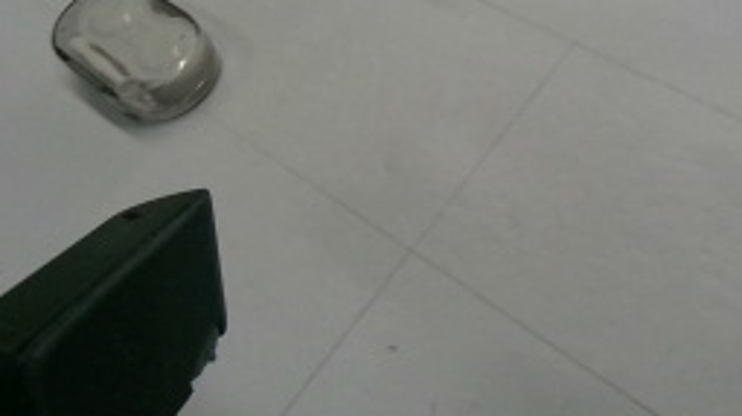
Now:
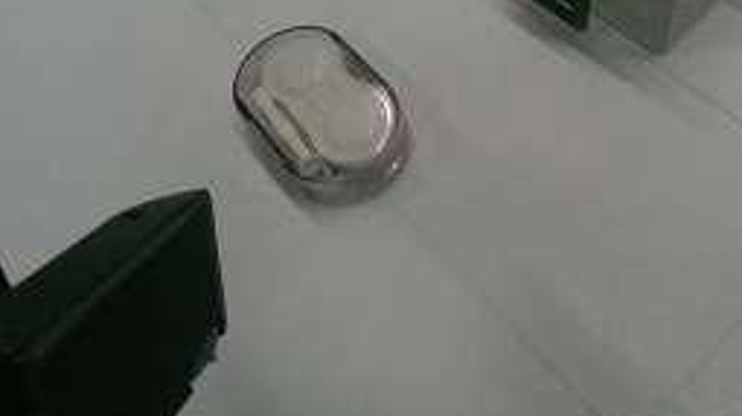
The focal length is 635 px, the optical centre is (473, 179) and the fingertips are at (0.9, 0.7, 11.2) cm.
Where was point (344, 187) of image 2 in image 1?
[163, 107]
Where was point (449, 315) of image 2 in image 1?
[262, 188]
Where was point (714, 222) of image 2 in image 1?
[470, 77]
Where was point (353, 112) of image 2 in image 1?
[161, 41]
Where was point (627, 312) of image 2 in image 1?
[406, 155]
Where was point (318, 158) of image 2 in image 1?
[133, 82]
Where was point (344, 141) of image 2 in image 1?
[155, 64]
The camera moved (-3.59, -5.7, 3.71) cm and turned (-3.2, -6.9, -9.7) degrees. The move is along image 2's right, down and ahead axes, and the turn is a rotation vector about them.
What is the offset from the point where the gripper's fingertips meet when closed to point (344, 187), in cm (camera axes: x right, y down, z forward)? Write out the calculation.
Same point in image 1: (163, 107)
Lens distortion: small
With the camera's turn undone = (163, 107) rotated by (3.2, 6.9, 9.7) degrees = (269, 32)
Parallax in y = 32 − 187 = -155 px
Pixels from centre = 32 − 179 = -147 px
Depth = (focal length × move down − pixels from centre × move ahead) / parallax = (635 × (-5.7) − (-147) × 3.71) / (-155) = (-3619.5 − (-545.37)) / (-155) = -3074.13 / (-155) = 19.8 cm
Right of the camera = (x − centre x) × depth / focal length = (344 − 473) × 19.8 / 635 = -4.0 cm
Down from the camera = (y − centre y) × depth / focal length = (187 − 179) × 19.8 / 635 = 0.2 cm
From the fingertips = (right, down, depth) − fingertips = (-4.0, 0.2, 19.8) − (0.9, 0.7, 11.2) = (-4.9, -0.5, 8.6) cm
Would the fingertips close on that exact spot? no
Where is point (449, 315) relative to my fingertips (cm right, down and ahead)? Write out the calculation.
Same point in image 1: (262, 188)
Lens distortion: small
With the camera's turn undone = (262, 188) rotated by (3.2, 6.9, 9.7) degrees = (348, 125)
Parallax in y = 125 − 315 = -190 px
Pixels from centre = 125 − 179 = -54 px
Depth = (focal length × move down − pixels from centre × move ahead) / parallax = (635 × (-5.7) − (-54) × 3.71) / (-190) = (-3619.5 − (-200.34)) / (-190) = -3419.16 / (-190) = 18.0 cm
Right of the camera = (x − centre x) × depth / focal length = (449 − 473) × 18.0 / 635 = -0.7 cm
Down from the camera = (y − centre y) × depth / focal length = (315 − 179) × 18.0 / 635 = 3.9 cm
From the fingertips = (right, down, depth) − fingertips = (-0.7, 3.9, 18.0) − (0.9, 0.7, 11.2) = (-1.6, 3.2, 6.8) cm
Would the fingertips close on that exact spot? no
